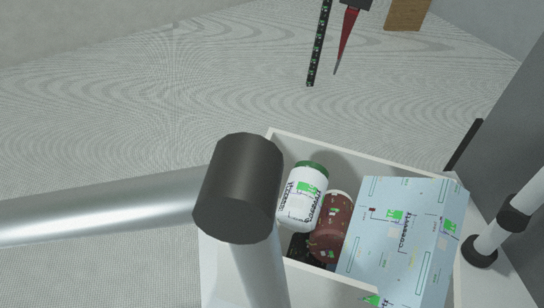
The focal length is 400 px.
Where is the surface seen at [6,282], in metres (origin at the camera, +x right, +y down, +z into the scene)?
(-1.084, 0.524, 1.636)

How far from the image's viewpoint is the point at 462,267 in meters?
0.93

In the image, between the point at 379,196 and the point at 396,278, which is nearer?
the point at 396,278

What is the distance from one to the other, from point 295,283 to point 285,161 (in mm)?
304

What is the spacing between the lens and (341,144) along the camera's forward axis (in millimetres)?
2405

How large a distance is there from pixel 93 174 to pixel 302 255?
5.196 feet

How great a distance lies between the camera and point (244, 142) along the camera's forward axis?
1.110 ft

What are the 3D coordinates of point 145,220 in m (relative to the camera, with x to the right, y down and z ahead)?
(-0.110, 0.058, 0.350)

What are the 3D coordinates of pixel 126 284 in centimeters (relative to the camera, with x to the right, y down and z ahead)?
(-61.0, 54.8, 168.5)

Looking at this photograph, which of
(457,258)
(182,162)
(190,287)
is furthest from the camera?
(182,162)

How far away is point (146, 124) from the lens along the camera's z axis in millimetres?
2339

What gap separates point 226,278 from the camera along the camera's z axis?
74.7 cm

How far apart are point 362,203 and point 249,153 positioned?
0.46 m

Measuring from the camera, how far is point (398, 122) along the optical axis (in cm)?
259.7

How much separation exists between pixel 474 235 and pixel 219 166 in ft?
2.76

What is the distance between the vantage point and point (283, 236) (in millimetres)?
936

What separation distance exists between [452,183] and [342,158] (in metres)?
0.27

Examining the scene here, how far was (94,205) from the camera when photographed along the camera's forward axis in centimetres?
36.1

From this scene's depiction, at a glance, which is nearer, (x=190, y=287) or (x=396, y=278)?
(x=396, y=278)

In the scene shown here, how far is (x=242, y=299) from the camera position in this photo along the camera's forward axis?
794 mm

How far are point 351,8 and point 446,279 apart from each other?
508 millimetres

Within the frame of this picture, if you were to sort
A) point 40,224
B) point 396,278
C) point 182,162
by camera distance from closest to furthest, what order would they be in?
point 40,224 < point 396,278 < point 182,162

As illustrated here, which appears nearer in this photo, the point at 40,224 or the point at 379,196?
the point at 40,224
